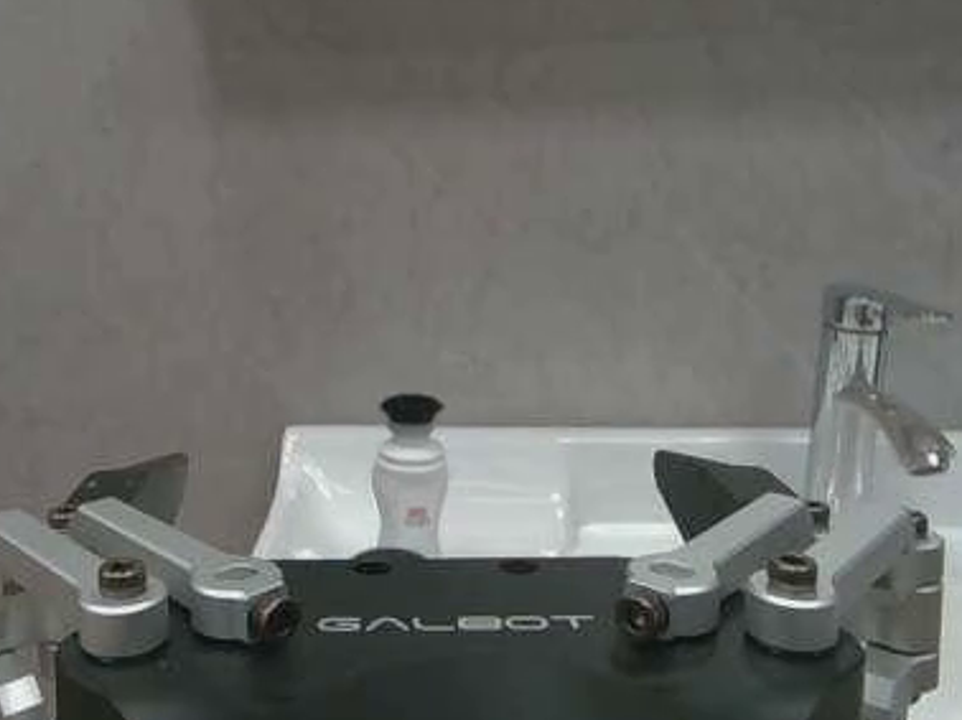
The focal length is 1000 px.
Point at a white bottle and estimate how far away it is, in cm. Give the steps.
Position in the image: (408, 471)
Endpoints: (372, 475), (446, 475)
Size in pixels = 446 - 372 = 74 px
Actual size ≈ 4.1 cm
Depth = focal length × actual size / size in pixels = 1000 × 4.1 / 74 = 55.4 cm
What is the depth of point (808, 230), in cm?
73.5
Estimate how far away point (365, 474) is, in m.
0.745
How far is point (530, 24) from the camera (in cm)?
73.0
